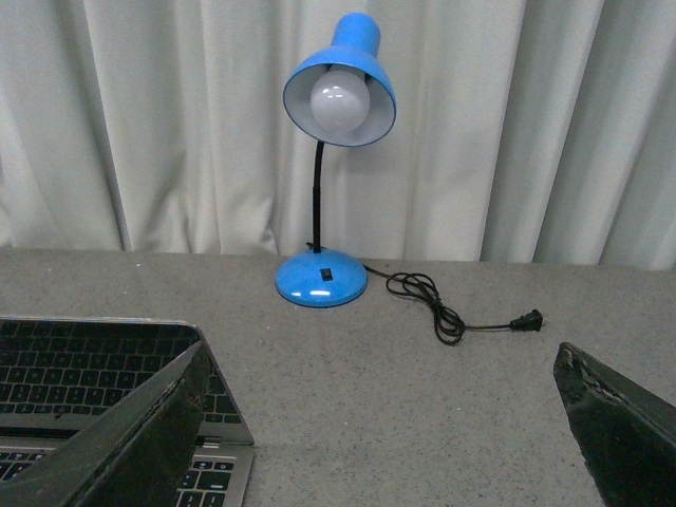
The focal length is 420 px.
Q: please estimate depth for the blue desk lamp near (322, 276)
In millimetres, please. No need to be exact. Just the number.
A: 611
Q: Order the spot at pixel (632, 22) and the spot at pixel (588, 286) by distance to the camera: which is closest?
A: spot at pixel (632, 22)
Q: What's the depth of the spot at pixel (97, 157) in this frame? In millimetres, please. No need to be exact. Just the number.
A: 662
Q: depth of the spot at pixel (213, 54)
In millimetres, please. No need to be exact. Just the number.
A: 556
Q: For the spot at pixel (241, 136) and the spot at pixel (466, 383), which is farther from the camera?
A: spot at pixel (241, 136)
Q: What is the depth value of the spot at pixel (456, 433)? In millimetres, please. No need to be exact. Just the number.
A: 413
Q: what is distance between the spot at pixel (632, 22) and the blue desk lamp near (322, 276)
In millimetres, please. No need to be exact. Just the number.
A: 530
